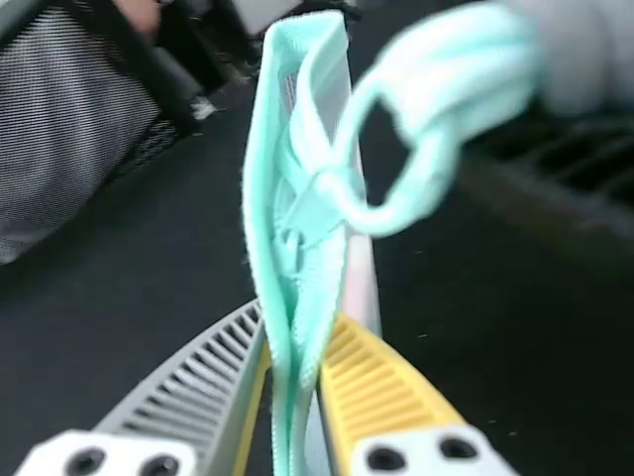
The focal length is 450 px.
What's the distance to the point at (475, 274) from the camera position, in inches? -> Roughly 12.7 in
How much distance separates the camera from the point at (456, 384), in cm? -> Roughly 28.9 cm
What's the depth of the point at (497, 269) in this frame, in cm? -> Roughly 32.0 cm
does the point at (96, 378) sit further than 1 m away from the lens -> No
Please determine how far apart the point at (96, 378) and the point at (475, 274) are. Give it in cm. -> Roughly 32.5 cm
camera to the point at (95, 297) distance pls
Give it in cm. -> Roughly 44.6 cm
